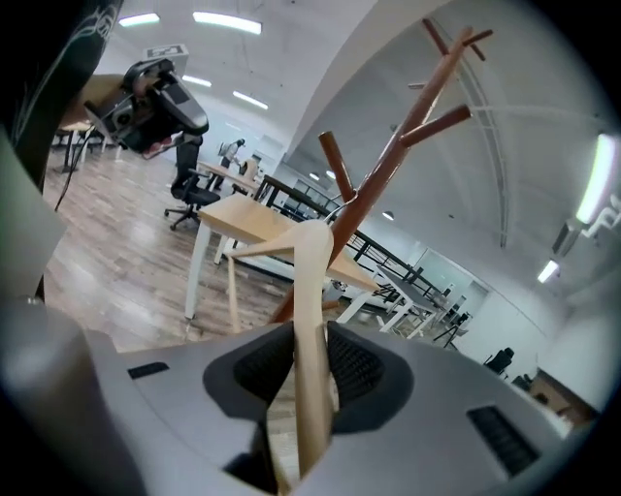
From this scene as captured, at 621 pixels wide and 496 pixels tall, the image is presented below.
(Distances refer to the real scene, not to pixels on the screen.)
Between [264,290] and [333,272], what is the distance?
944 mm

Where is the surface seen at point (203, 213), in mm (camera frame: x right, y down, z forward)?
(-456, -150, 536)

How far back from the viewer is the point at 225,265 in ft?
4.655

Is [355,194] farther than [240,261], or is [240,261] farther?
[240,261]

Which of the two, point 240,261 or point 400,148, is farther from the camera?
point 240,261

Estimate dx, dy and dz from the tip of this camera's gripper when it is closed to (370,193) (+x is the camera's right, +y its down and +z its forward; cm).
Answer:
(8.2, -12.3, 6.4)

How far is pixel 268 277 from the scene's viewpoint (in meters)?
1.704

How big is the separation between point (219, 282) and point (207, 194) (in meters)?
1.174

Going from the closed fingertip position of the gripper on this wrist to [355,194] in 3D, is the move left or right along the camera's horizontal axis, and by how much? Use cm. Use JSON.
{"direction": "right", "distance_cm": 6.4}

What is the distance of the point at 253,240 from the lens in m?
0.647

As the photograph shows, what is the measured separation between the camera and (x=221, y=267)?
53.82 inches

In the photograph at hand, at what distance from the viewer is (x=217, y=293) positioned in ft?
3.582

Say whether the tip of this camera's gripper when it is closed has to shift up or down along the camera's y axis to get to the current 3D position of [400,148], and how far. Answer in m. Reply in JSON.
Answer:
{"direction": "up", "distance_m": 0.183}

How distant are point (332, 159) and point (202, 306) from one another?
1230 mm

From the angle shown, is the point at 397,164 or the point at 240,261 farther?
the point at 240,261

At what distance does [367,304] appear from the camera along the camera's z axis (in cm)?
253.5

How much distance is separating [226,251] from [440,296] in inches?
171.29

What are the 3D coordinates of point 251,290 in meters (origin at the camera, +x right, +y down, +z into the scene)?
(-0.580, 0.411, 1.368)

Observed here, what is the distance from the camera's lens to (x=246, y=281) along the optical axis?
56.54 inches

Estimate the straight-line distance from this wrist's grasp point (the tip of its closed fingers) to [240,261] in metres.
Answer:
1.710

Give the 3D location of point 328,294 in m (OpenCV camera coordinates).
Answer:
(0.234, 0.588, 1.846)

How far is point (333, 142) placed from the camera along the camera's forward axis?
145 millimetres

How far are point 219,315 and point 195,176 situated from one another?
139.0cm

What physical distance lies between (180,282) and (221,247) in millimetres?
502

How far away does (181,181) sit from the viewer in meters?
1.273
